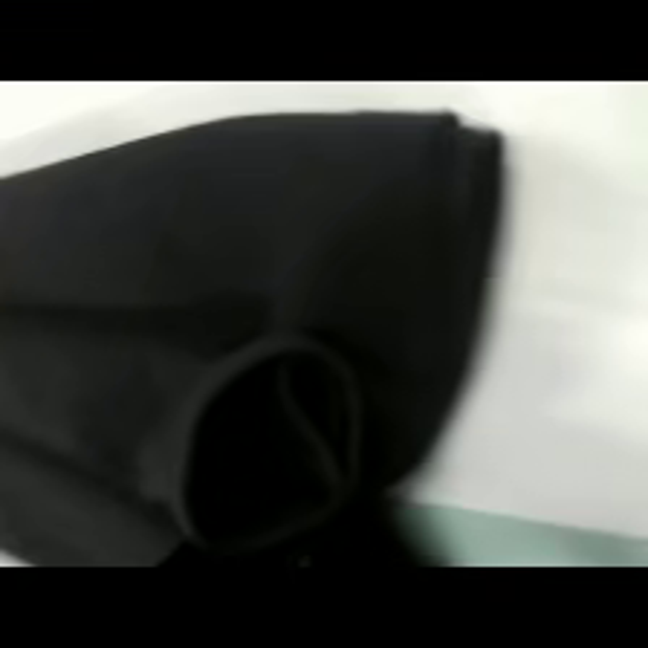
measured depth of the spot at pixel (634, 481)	13.3 cm
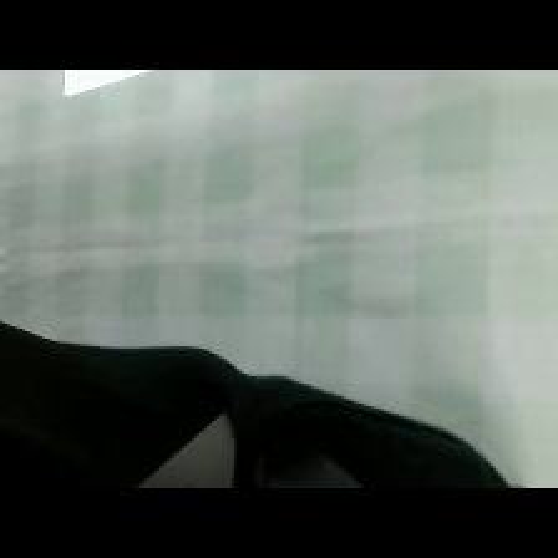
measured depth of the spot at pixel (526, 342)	29.8 cm
